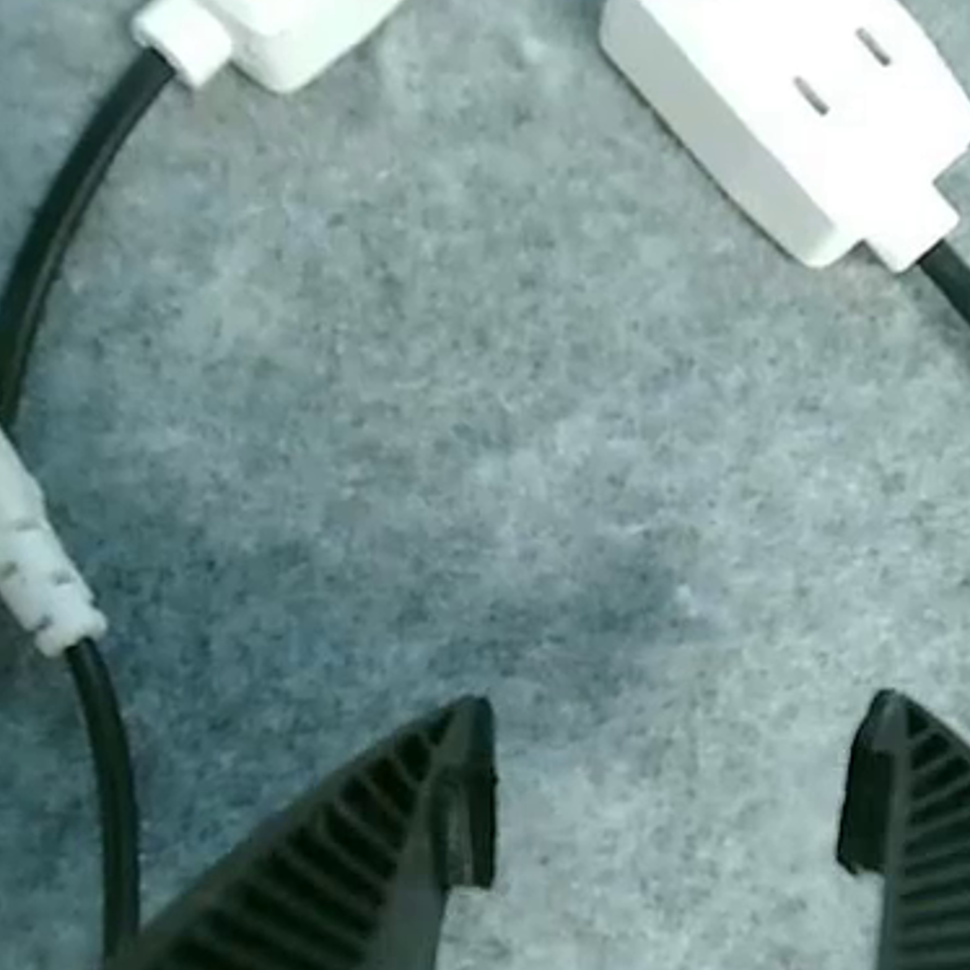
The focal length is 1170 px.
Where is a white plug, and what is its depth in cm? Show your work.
Position in the image: (756, 32)
Edge pixels: (702, 165), (895, 0)
Size in the image = √((895 − 702)² + (165 − 0)²) = 254 px
Actual size ≈ 3.3 cm
Depth = focal length × actual size / size in the image = 1170 × 3.3 / 254 = 15.2 cm
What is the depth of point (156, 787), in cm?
14.4
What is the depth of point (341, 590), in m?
0.151
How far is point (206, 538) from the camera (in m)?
0.150
